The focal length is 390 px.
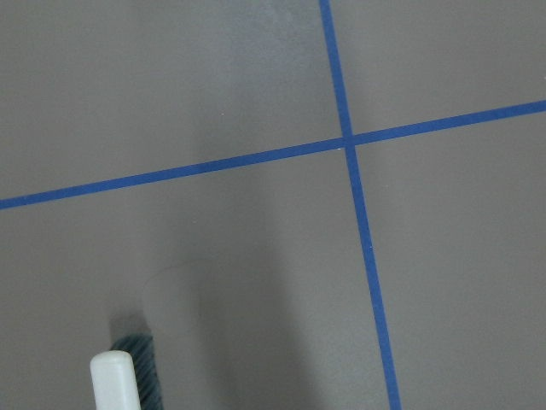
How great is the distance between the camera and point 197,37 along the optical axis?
0.389m

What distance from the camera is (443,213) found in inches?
14.29

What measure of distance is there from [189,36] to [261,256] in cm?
22.8

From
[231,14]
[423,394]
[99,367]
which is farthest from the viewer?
[231,14]

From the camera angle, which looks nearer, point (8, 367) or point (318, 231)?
point (318, 231)

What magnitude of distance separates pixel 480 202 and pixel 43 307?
1.445ft

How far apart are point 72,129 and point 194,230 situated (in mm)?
163

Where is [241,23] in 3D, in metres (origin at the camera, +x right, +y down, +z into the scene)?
(-0.031, -0.176, 0.385)

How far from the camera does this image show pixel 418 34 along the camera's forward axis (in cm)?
36.7

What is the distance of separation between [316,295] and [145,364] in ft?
0.577

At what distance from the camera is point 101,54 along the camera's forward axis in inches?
15.73

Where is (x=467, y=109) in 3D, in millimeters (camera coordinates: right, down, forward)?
(178, -86, 362)

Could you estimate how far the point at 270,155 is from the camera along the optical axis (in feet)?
1.248

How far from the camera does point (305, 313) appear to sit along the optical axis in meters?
0.375

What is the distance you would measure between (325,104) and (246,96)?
0.253 feet

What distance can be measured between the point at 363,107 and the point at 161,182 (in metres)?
0.208

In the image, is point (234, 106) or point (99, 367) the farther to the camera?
point (234, 106)

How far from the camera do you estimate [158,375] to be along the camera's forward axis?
39.0cm

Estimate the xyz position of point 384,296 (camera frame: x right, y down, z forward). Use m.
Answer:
(0.103, 0.087, 0.367)

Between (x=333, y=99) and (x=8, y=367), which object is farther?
(x=8, y=367)

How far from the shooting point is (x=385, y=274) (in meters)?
0.368

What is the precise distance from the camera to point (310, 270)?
375 mm

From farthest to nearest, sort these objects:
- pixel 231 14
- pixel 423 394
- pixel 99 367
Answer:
pixel 231 14 > pixel 423 394 > pixel 99 367
